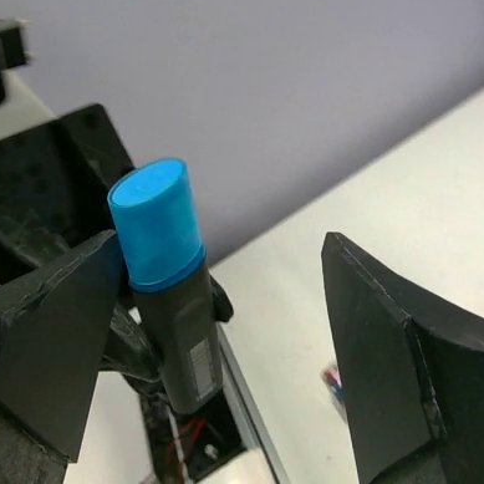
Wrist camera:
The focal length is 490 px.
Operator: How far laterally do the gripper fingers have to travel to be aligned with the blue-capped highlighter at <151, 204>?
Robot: Left by 0.7 inches
